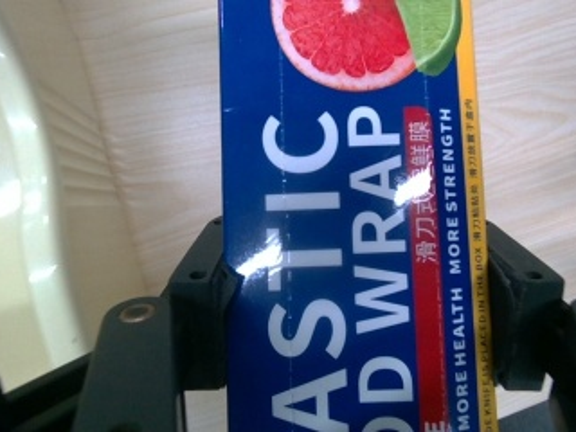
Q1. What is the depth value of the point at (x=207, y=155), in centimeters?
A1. 27.5 cm

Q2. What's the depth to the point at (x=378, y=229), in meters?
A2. 0.080 m

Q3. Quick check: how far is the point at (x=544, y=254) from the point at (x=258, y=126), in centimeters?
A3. 33.8 cm

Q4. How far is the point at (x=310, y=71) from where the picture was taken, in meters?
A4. 0.084 m

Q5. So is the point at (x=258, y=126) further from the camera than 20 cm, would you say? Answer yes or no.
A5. no

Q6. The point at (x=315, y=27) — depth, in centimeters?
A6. 8.4 cm

